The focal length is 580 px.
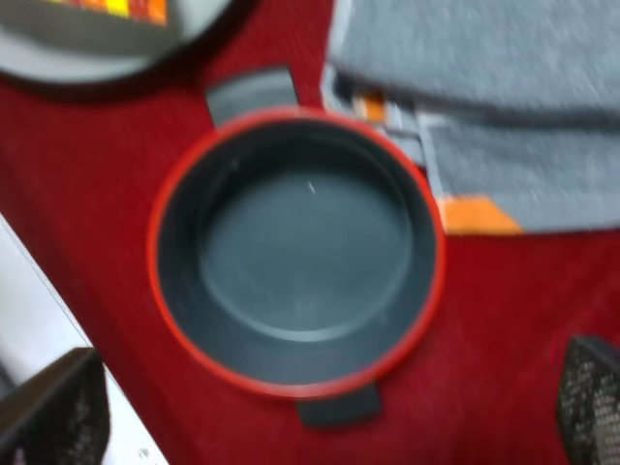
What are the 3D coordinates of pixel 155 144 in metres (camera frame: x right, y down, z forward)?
(-0.090, -0.054, 0.347)

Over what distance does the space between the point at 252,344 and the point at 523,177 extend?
7.12 inches

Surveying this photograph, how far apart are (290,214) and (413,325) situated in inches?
4.03

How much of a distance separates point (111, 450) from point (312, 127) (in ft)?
0.80

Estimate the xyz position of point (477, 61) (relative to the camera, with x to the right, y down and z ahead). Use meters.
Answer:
(0.085, -0.087, 0.293)

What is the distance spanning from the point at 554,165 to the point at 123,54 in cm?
24.7

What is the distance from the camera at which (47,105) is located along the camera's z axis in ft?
1.14

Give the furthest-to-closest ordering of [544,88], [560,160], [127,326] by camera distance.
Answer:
[127,326], [560,160], [544,88]

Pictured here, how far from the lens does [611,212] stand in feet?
1.09

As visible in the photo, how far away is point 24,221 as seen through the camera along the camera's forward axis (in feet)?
1.17

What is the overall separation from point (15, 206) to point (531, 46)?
0.995ft

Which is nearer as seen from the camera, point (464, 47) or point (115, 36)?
point (464, 47)

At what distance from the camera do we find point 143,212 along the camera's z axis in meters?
0.35

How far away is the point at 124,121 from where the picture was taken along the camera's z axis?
346 millimetres

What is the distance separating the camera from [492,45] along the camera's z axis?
291 millimetres

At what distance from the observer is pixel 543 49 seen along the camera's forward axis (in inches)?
11.36

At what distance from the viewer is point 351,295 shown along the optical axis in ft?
1.16

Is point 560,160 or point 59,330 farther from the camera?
point 59,330

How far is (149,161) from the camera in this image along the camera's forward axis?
349 millimetres

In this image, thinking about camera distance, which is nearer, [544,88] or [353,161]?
[544,88]

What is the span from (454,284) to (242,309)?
0.13 metres

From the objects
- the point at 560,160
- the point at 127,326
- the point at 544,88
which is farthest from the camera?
the point at 127,326

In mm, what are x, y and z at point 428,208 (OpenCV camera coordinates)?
(59, -13, 282)
